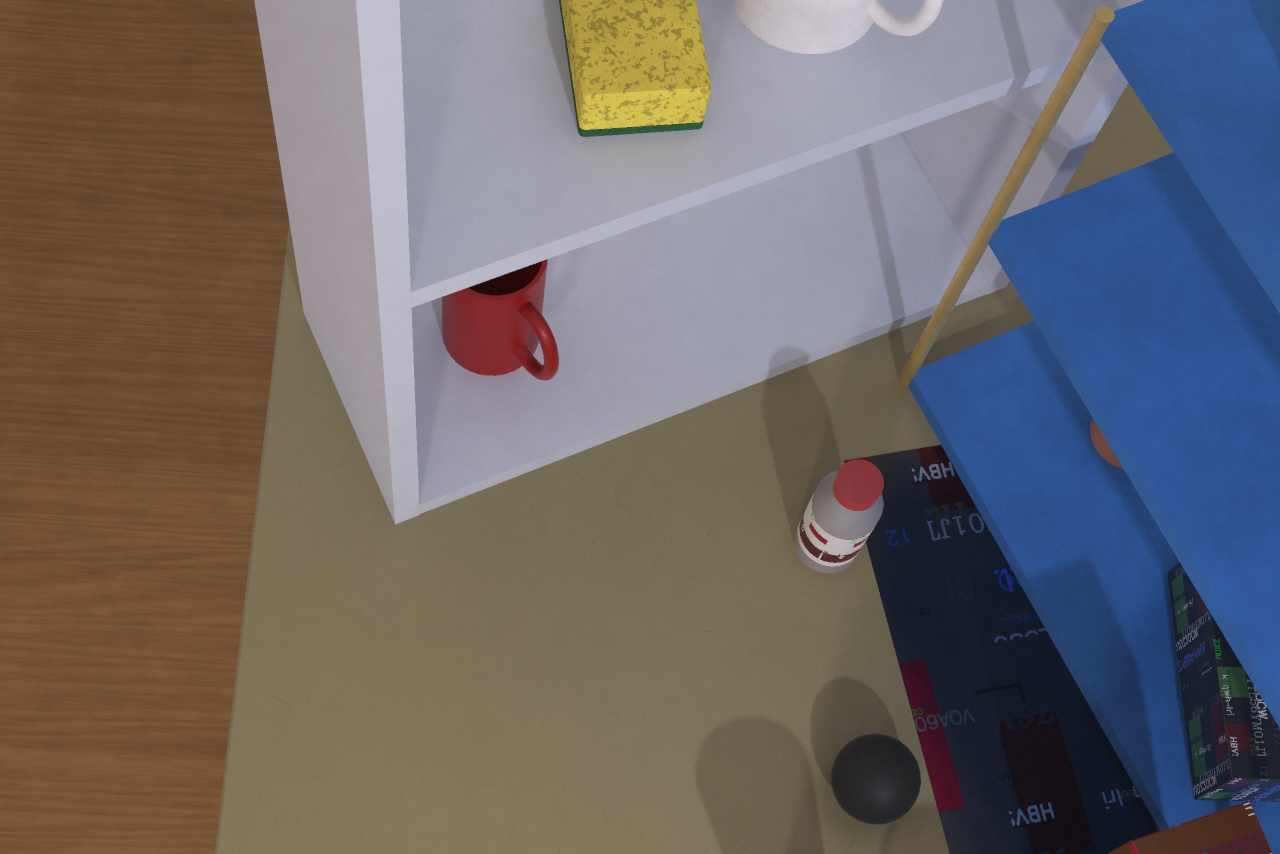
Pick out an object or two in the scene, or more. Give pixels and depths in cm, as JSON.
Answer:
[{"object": "ball", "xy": [875, 779], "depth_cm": 113.5}]

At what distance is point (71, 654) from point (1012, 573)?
1.269 meters

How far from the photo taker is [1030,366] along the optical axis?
1305mm

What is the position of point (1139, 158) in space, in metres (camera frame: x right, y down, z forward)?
(0.381, -0.205, 1.402)

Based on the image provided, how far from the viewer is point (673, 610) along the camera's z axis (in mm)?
1224

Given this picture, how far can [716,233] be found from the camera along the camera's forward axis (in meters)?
1.320

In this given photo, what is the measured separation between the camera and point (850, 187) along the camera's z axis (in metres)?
1.347

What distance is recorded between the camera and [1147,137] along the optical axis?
1.411m

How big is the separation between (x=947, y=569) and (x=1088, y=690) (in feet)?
0.401

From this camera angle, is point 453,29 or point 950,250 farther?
point 950,250

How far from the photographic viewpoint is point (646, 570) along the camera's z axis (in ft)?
4.045

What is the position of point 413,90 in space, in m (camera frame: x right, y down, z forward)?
(-0.121, -0.180, 0.985)

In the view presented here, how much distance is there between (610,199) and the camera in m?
0.970

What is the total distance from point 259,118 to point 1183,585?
5.154ft

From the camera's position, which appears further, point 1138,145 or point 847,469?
point 1138,145

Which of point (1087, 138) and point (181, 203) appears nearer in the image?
point (1087, 138)

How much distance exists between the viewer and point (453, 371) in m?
1.258

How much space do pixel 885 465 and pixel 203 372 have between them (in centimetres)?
123.0
